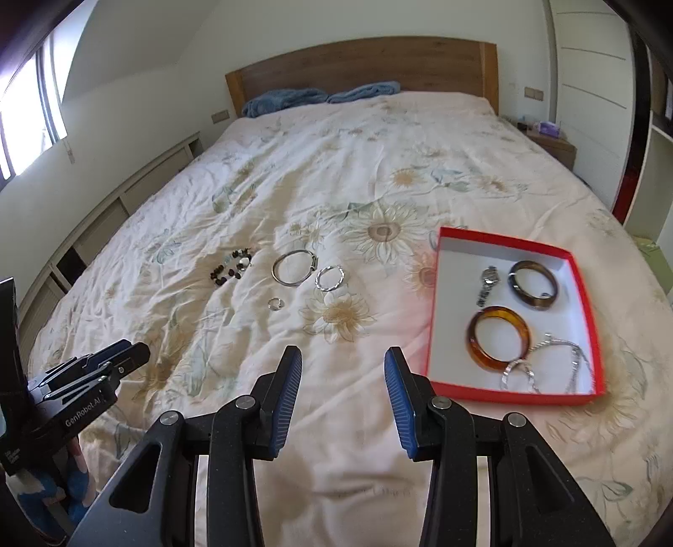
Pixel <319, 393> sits 24.3cm from the camera.
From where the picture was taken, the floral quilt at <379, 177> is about 52.0cm away.
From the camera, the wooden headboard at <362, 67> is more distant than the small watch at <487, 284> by 92.3cm.
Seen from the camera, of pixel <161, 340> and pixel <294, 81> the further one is pixel <294, 81>.
